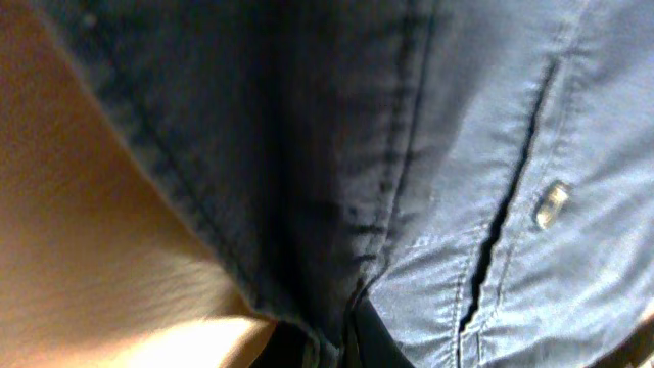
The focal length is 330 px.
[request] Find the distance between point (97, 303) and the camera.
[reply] 67 mm.
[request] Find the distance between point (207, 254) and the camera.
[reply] 73 mm.
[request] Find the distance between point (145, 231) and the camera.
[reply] 64 mm.
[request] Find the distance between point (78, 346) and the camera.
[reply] 69 mm.
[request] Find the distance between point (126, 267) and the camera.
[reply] 66 mm.
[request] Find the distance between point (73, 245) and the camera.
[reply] 59 mm.
